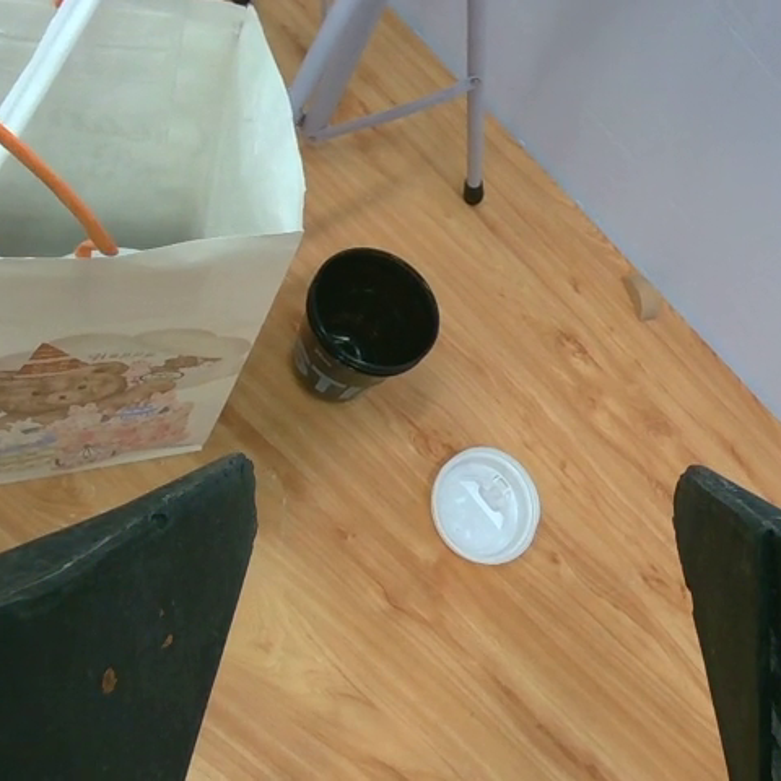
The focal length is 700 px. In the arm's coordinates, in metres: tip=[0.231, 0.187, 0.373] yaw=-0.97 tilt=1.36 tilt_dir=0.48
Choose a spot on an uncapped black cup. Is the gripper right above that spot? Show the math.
Uncapped black cup: pixel (370, 321)
Where the gripper would land: (199, 637)
Offset right in the image ≈ 0.075 m
Offset up in the image ≈ 0.223 m
Image right, in the arm's axes = (cos(yaw), sin(yaw)) = (cos(-0.97), sin(-0.97)) = (0.565, -0.825)
Image up, in the arm's axes = (-sin(yaw), cos(yaw)) = (0.825, 0.565)
Move = offset right × image right + offset up × image up = 0.075 × (0.565, -0.825) + 0.223 × (0.825, 0.565) = (0.226, 0.064) m
Goal = tip + move = (0.231, 0.187) + (0.226, 0.064) = (0.457, 0.251) m
Length of the move = √(0.226² + 0.064²) = 0.235 m
Lined up (within 0.02 m)? 0.235 ≥ 0.02, so no
